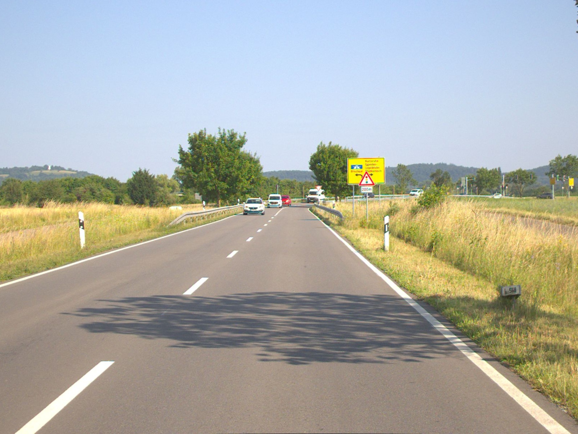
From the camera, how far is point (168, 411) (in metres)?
8.83

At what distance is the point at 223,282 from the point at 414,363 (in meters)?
11.1

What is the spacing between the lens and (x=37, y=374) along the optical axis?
10.7 m

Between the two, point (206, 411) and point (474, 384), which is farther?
point (474, 384)

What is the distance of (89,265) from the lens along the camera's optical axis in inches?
1076

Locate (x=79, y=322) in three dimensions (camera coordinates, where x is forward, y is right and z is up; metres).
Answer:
(15.24, -2.57, -1.28)

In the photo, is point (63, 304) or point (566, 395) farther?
point (63, 304)

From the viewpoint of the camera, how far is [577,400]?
9224 millimetres

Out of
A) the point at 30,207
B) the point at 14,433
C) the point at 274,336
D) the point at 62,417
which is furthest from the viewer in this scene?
the point at 30,207

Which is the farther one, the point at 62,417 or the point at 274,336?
the point at 274,336

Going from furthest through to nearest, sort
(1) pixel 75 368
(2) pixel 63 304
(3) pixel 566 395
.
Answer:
1. (2) pixel 63 304
2. (1) pixel 75 368
3. (3) pixel 566 395

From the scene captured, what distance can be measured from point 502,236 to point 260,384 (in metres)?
19.0

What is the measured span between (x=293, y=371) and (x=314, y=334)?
9.84 feet

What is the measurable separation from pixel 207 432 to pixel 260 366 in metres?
3.28

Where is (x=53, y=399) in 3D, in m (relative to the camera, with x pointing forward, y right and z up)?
(9.36, -1.77, -1.37)

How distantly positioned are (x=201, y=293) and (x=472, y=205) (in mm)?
24653

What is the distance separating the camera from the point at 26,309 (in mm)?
16834

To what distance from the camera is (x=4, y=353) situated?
1226 centimetres

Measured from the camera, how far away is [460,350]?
40.9 ft

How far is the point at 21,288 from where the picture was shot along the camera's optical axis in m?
20.7

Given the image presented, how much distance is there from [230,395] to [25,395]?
1587mm

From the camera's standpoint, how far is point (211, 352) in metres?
12.3

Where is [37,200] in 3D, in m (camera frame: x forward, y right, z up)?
(63.61, -12.89, 0.86)
